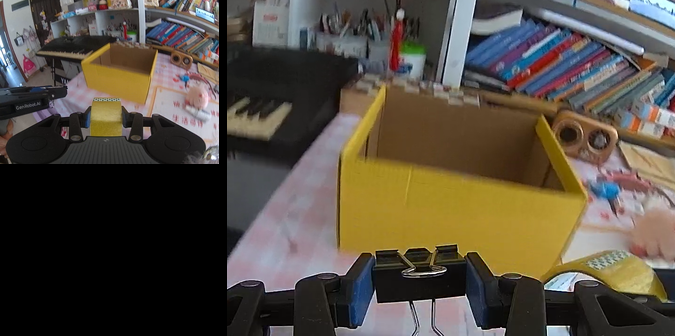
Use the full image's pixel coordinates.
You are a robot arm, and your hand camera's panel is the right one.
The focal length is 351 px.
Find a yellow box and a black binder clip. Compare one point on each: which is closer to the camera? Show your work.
Yellow box: at (459, 200), depth ≈ 31.8 cm
Black binder clip: at (420, 277), depth ≈ 12.4 cm
Compare the depths: 12.4 < 31.8
Answer: black binder clip
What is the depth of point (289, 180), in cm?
45.5
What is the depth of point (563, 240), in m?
0.335
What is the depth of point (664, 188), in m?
0.629
